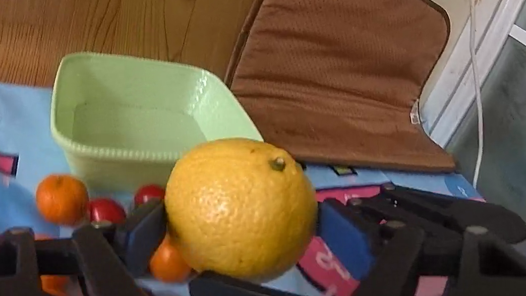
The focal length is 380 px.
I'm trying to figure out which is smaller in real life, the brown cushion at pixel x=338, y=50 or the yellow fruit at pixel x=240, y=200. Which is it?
the yellow fruit
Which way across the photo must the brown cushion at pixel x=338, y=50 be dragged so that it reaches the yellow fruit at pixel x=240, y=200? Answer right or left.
left
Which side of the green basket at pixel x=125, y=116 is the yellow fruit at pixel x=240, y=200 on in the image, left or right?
right
